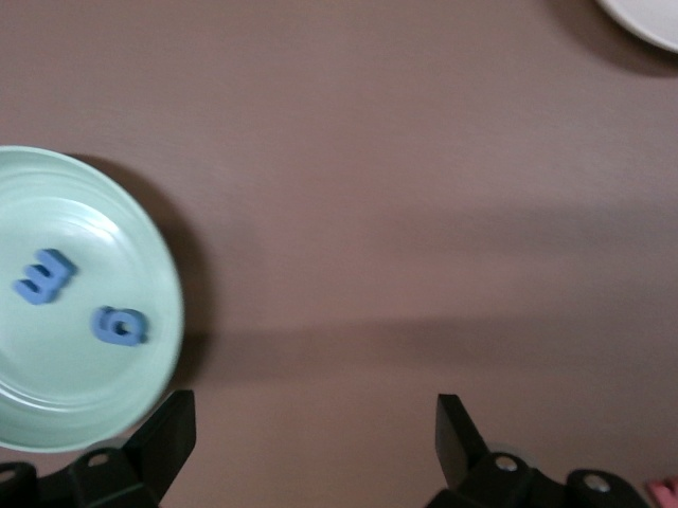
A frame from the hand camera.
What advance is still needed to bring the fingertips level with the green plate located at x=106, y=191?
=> Around 10.0 centimetres forward.
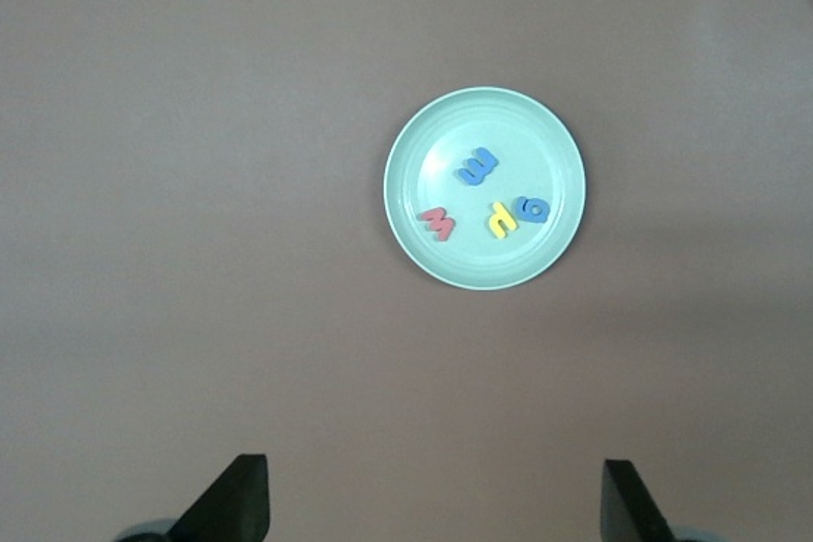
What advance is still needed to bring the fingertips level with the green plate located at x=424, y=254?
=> Around 42.6 centimetres forward.
